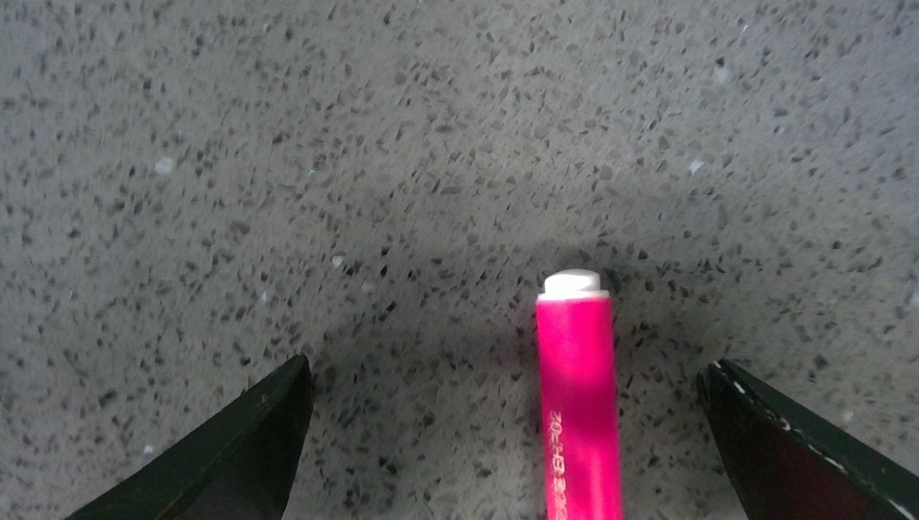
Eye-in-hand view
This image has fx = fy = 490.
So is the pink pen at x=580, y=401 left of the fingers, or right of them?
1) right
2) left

1)

